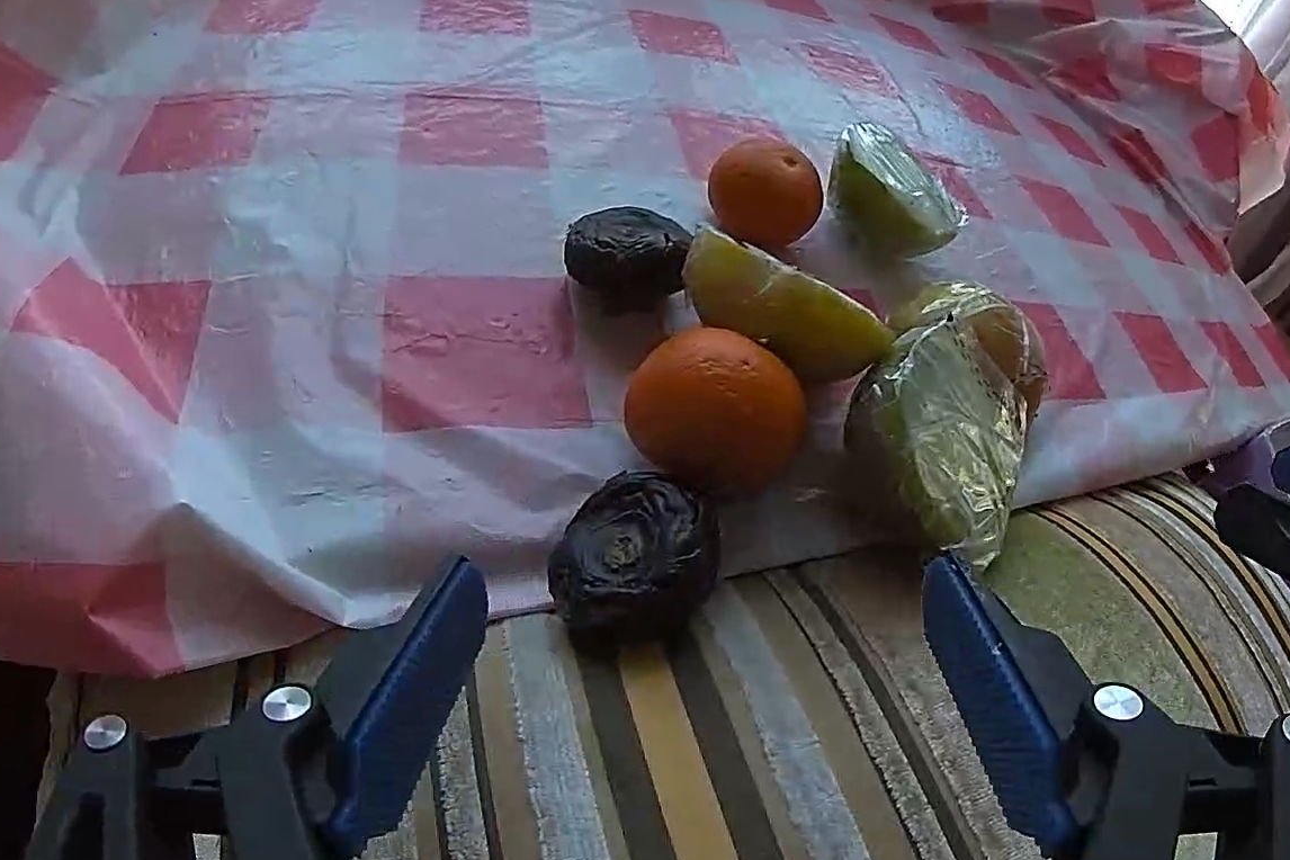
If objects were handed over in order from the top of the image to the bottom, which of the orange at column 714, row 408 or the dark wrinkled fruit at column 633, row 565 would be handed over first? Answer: The orange.
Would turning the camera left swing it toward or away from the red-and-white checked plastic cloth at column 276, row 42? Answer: Toward.
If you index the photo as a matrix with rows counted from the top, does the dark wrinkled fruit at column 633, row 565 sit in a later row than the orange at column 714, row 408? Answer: Yes.
